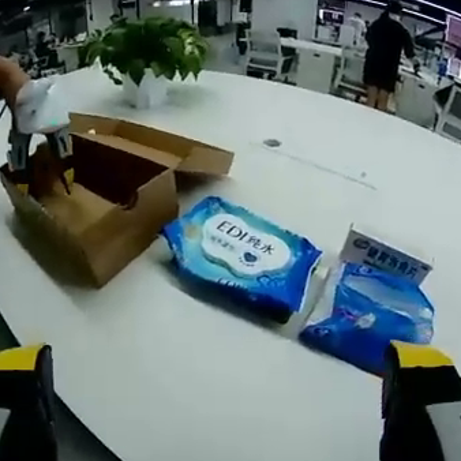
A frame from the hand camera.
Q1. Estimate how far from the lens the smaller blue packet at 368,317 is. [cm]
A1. approx. 23.6 cm

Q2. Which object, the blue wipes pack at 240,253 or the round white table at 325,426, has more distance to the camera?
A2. the blue wipes pack

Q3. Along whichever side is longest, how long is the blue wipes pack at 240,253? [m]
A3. approx. 0.173 m

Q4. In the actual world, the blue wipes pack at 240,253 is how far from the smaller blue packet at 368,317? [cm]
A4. approx. 15.7 cm

